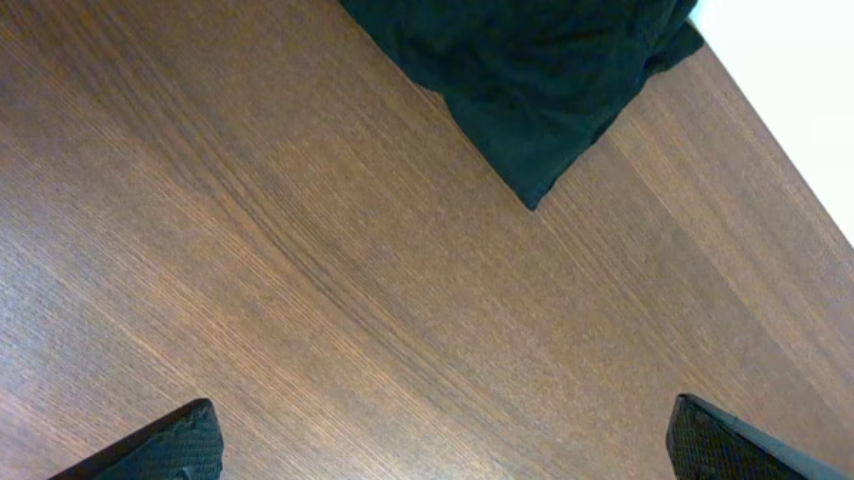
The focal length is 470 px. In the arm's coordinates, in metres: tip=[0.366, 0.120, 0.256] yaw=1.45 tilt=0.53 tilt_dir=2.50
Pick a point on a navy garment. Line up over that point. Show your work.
Navy garment: at (537, 65)
Spot straight below the gripper: (347, 301)
Error right in the image ≈ 0.134 m
Error up in the image ≈ 0.180 m
Image right, in the arm's axes = (cos(yaw), sin(yaw)) = (cos(1.45), sin(1.45)) = (0.121, 0.993)
Image up, in the arm's axes = (-sin(yaw), cos(yaw)) = (-0.993, 0.121)
Move = error right × image right + error up × image up = 0.134 × (0.121, 0.993) + 0.180 × (-0.993, 0.121) = (-0.163, 0.155) m
Goal = tip + move = (0.366, 0.120) + (-0.163, 0.155) = (0.203, 0.275) m
Distance to move = √((-0.163)² + 0.155²) = 0.225 m
Lined up before the move (within 0.02 m)? 0.225 ≥ 0.02, so no
